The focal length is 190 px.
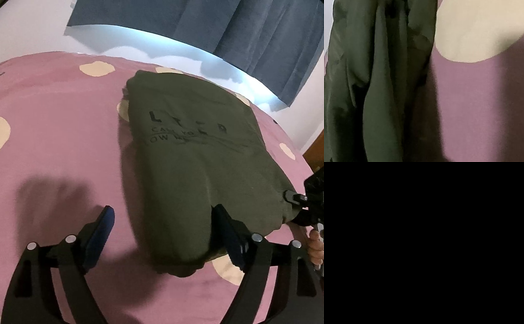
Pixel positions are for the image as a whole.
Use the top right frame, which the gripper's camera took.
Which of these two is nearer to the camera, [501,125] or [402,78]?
[501,125]

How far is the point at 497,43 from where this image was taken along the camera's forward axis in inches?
4.12

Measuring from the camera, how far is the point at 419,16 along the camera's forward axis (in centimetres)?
16.3

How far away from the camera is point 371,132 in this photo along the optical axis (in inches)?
4.02

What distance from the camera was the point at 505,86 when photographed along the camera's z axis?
92mm

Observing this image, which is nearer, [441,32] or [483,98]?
[483,98]

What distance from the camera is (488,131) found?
0.294 ft

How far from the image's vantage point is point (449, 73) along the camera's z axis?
0.131m

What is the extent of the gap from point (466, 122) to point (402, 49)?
71mm

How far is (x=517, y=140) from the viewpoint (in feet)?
0.246

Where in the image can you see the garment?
(378, 77)

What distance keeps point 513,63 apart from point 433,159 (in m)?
0.075

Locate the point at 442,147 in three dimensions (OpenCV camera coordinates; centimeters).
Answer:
(1.3, 4.0, 11.1)

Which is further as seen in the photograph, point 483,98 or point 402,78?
point 402,78

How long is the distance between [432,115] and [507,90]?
0.191 feet

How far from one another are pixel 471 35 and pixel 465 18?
1.9 centimetres

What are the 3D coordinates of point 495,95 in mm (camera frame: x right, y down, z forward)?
(39, 6, 95)

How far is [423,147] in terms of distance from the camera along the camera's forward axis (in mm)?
124
